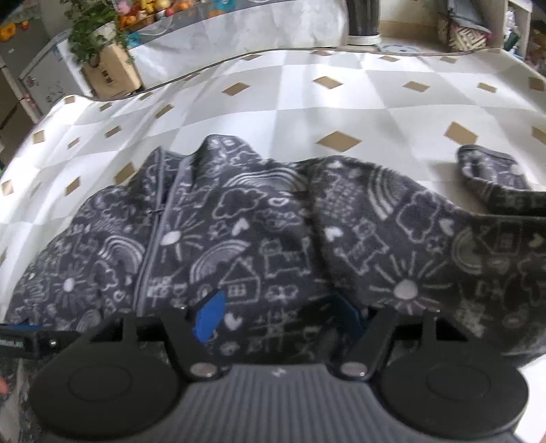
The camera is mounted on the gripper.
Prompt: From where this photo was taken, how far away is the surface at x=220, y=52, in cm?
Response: about 110.4 centimeters

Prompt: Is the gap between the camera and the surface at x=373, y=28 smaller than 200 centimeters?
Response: yes

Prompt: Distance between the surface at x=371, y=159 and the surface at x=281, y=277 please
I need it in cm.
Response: about 17.8 centimeters

